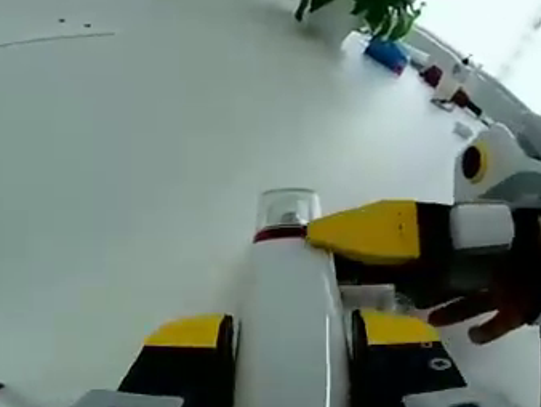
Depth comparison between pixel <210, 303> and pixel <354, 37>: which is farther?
pixel <354, 37>
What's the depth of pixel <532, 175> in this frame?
approximately 15.6 centimetres
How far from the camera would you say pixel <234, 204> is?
approximately 22.9 centimetres
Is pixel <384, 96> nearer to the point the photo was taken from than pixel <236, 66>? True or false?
false
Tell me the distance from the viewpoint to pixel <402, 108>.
approximately 62.0 centimetres
